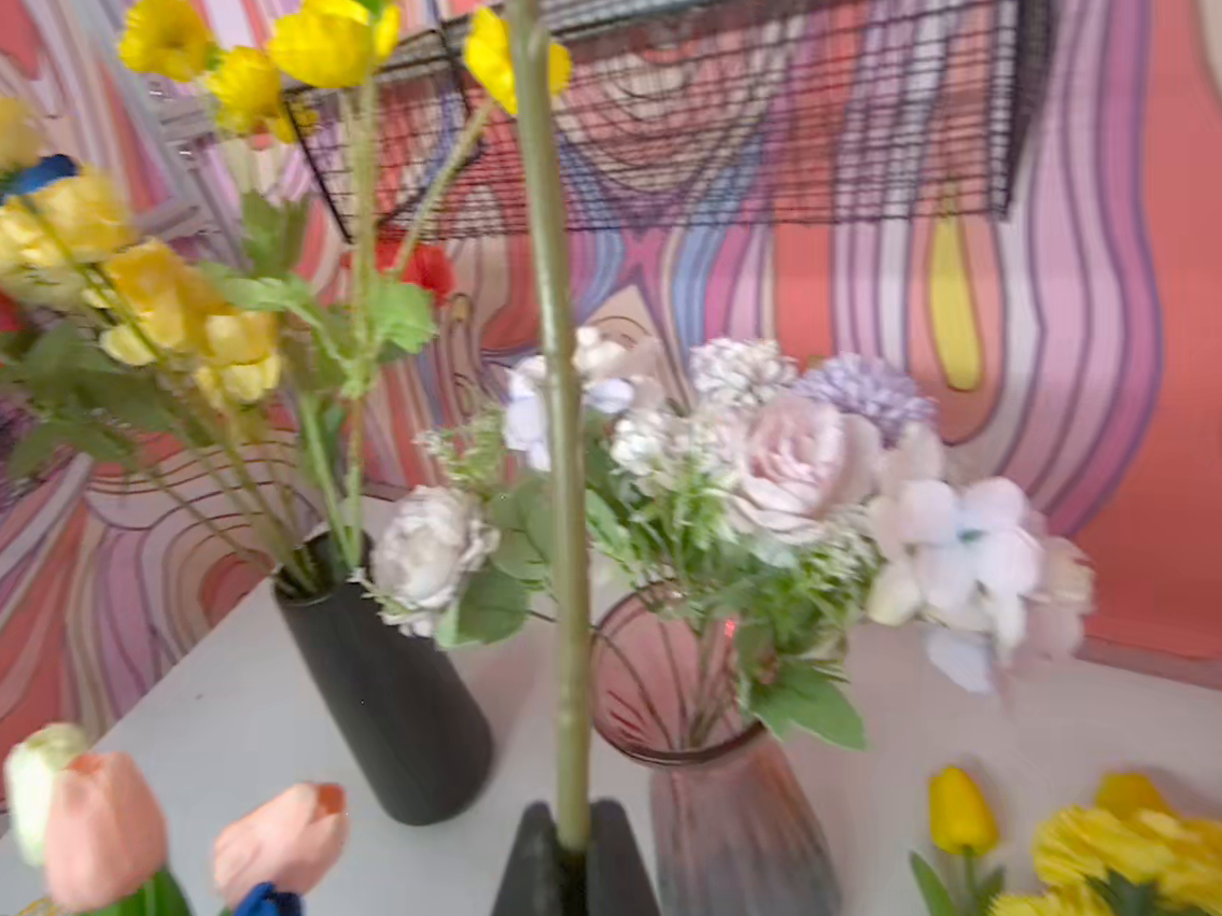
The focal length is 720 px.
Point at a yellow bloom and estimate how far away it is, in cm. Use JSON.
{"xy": [168, 44], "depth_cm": 51.0}
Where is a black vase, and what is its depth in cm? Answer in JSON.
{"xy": [398, 699], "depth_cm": 50.0}
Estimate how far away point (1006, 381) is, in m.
0.48
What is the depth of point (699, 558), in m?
0.31
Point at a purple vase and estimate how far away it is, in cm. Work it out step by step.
Position in the image: (743, 865)
Opposite edges: (651, 814), (789, 765)
Span in the image = √((789 - 651)² + (814 - 765)²) = 146 px
Real span ≈ 7.4 cm
Depth = focal length · real span / span in the image = 720 · 7.4 / 146 = 36.5 cm
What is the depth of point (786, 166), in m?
0.48
